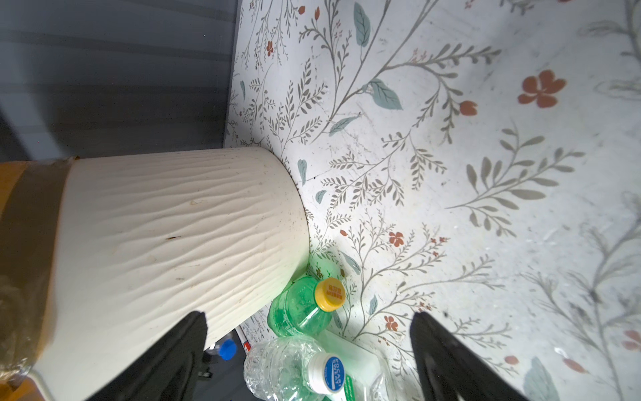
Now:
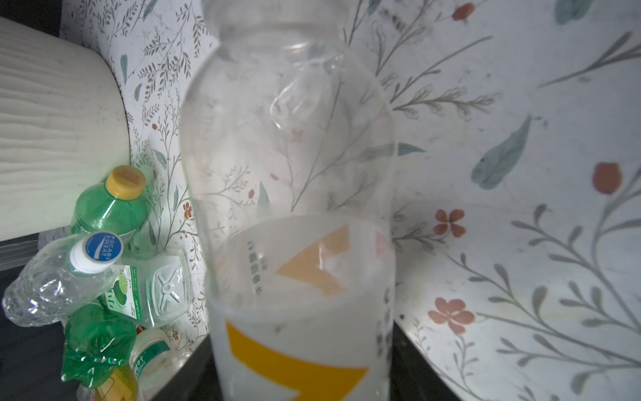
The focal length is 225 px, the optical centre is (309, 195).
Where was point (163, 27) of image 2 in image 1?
[359, 148]
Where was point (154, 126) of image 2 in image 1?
[343, 233]
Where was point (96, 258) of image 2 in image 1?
[333, 388]
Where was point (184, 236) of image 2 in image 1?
[385, 342]
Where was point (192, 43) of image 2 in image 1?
[406, 173]
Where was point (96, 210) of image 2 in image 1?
[304, 315]
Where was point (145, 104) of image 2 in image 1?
[331, 210]
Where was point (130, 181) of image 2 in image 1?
[337, 298]
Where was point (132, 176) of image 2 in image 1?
[336, 291]
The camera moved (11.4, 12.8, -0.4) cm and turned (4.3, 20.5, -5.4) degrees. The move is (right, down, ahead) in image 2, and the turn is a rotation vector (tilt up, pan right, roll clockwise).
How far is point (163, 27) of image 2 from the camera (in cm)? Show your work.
Match in image 1: (359, 148)
Lens distortion: small, but non-square pixels can throw off triangulation
Depth ≈ 21.7 cm
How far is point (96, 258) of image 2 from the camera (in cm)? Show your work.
Match in image 1: (333, 388)
Lens distortion: small, but non-square pixels can throw off triangulation
Depth ≈ 18.8 cm
